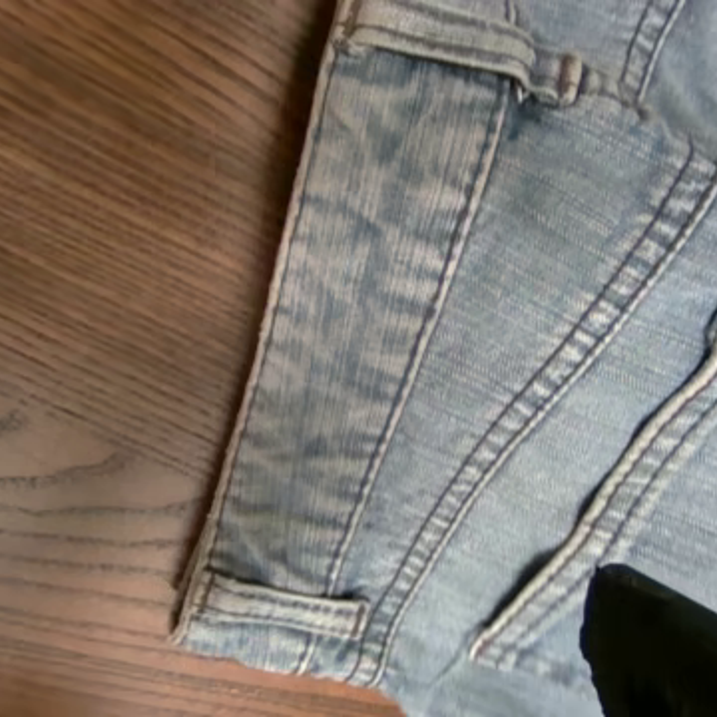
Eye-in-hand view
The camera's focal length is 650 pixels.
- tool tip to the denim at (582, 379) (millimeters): 136
